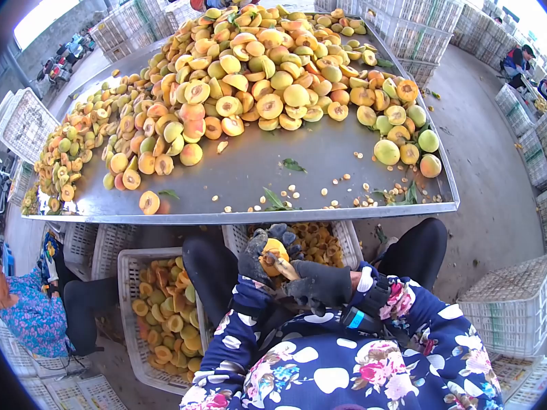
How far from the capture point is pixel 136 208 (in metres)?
0.512

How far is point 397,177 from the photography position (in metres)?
0.464

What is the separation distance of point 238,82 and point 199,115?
13.3 cm

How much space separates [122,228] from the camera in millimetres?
798

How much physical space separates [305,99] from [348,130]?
14.5cm

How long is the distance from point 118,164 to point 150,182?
13.6 cm

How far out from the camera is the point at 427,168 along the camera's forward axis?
0.425m

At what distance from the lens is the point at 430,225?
37.8 centimetres

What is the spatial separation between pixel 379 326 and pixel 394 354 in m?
0.077

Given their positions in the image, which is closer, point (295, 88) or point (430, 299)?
point (430, 299)

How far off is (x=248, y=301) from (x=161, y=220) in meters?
0.274

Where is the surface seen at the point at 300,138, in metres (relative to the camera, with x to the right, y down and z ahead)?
(0.072, -0.176, 0.536)

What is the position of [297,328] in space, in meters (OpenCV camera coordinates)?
(0.043, 0.239, 0.353)

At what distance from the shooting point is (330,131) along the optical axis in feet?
1.756

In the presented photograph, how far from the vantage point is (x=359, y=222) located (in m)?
0.822

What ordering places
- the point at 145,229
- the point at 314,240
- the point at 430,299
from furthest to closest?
the point at 145,229 > the point at 314,240 > the point at 430,299

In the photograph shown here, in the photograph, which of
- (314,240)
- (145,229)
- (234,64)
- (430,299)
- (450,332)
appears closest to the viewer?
(450,332)

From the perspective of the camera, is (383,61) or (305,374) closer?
(305,374)

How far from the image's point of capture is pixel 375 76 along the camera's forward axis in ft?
1.691

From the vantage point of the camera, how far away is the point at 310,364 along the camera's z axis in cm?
22.2

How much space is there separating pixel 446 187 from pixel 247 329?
0.568m

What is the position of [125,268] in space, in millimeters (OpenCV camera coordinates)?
(-547, 233, 608)

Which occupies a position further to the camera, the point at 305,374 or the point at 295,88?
the point at 295,88
